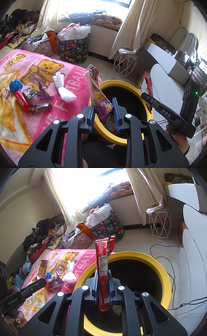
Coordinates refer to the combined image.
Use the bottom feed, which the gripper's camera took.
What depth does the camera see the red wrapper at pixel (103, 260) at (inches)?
4.1 in
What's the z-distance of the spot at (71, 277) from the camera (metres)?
0.295 m
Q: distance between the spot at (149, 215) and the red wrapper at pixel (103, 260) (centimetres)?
118.3 cm
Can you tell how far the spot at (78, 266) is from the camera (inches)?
14.6 in
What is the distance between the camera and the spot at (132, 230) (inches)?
54.1 in
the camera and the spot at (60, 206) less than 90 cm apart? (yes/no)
No
